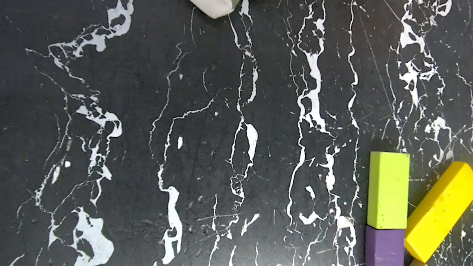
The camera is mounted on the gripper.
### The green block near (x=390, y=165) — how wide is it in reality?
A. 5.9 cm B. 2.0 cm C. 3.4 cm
C

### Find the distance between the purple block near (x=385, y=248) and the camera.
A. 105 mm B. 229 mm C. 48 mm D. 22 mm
B

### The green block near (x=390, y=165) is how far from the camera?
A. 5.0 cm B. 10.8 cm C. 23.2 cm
C

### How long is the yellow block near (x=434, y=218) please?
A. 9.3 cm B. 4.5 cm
A

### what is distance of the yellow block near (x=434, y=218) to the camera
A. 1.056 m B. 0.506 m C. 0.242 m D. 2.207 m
C

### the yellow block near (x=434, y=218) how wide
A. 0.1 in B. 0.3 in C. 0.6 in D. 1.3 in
D

